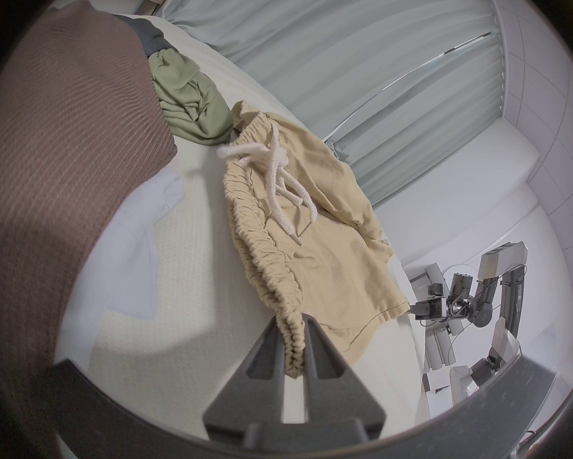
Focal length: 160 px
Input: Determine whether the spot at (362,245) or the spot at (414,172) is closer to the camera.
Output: spot at (362,245)
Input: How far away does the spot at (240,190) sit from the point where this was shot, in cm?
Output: 10.6
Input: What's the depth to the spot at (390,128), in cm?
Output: 114.1
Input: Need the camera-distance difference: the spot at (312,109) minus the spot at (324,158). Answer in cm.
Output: 83.2
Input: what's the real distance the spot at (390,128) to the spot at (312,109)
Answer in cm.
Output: 72.8
